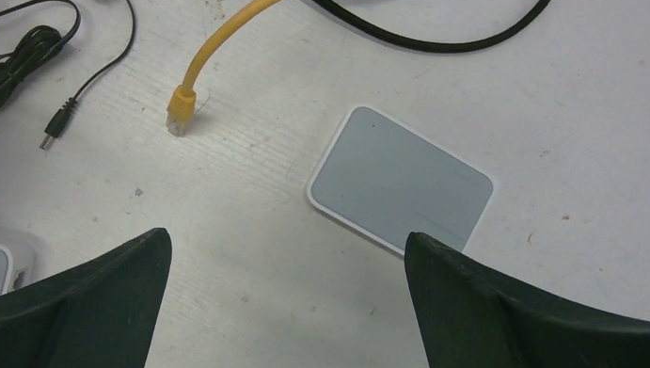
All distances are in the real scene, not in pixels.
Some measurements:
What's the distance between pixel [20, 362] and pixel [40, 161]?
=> 22.0 centimetres
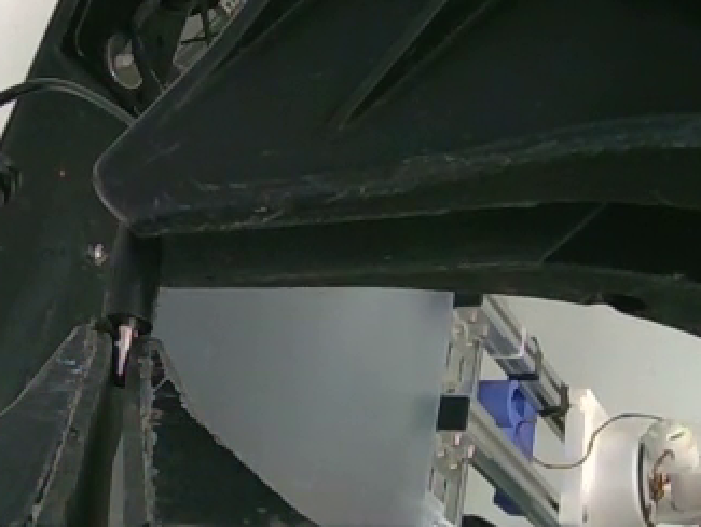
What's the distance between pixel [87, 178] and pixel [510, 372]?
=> 61.3 centimetres
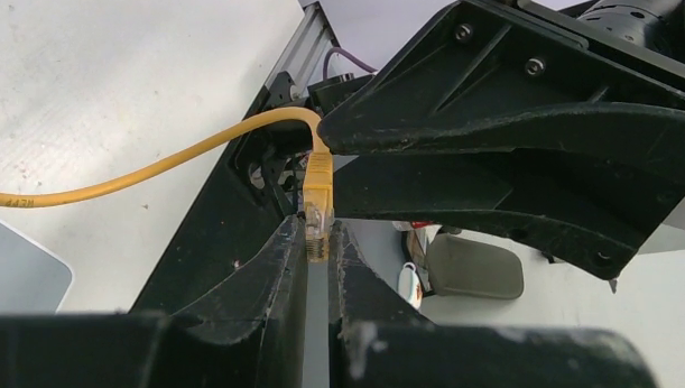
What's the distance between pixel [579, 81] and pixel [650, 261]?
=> 286.1 centimetres
